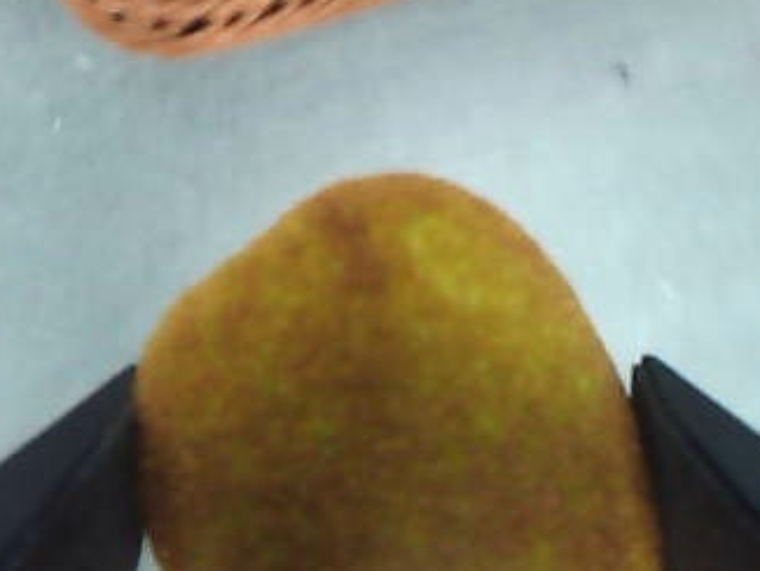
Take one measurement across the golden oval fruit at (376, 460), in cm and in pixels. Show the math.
Actual size ≈ 5.0 cm
Opposite edges: (145, 502), (631, 415)
Size in the image = sqrt((631 - 145)^2 + (502 - 415)^2) = 494 px
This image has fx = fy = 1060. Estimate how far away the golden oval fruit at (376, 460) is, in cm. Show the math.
Distance from the camera = focal length * actual size / size in the image = 1060 * 5.0 / 494 = 10.7 cm
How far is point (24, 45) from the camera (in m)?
0.34
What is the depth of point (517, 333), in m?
0.11
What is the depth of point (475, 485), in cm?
10.2
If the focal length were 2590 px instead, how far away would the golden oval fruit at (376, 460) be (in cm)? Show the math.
Distance from the camera = focal length * actual size / size in the image = 2590 * 5.0 / 494 = 26.2 cm
